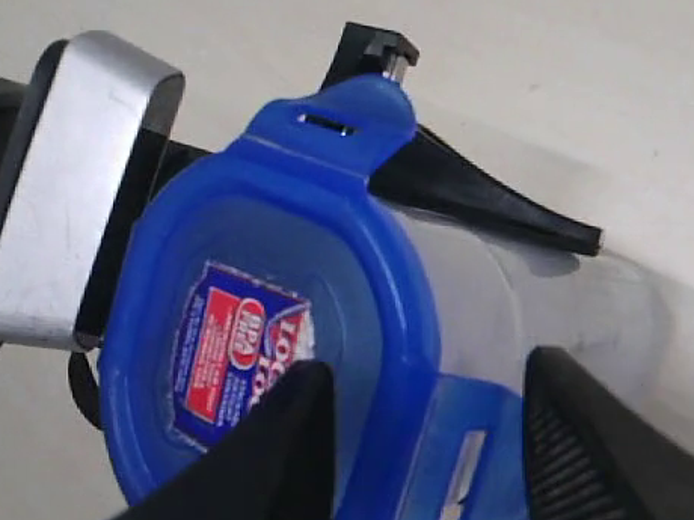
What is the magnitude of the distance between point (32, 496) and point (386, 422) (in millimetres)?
402

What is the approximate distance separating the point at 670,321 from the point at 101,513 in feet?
1.045

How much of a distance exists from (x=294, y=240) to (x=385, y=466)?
0.044 metres

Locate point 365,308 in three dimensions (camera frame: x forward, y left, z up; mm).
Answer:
(127, -3, -8)

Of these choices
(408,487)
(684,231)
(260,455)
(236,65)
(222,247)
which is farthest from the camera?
(236,65)

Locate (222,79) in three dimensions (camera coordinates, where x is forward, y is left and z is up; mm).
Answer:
(431, 71, 104)

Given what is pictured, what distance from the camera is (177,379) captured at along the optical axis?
0.154 metres

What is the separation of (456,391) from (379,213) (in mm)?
33

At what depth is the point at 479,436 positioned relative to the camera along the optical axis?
0.133 metres

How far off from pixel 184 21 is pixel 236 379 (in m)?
0.362

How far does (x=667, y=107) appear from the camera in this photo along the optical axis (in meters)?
0.291

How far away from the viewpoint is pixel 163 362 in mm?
157

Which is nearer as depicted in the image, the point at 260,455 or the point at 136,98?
the point at 260,455

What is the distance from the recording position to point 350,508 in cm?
12.5

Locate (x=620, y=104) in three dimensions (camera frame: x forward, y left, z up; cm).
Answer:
(30.2, -11.4, 6.5)

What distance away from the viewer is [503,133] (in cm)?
32.9

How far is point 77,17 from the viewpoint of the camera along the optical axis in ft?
1.686

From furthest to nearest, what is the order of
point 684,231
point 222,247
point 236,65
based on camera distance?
point 236,65, point 684,231, point 222,247

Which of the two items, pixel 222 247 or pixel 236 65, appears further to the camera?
pixel 236 65

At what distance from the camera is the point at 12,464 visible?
47.2 centimetres

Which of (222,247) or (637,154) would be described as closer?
(222,247)

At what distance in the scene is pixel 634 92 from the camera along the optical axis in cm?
30.0

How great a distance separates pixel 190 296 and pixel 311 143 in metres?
0.040
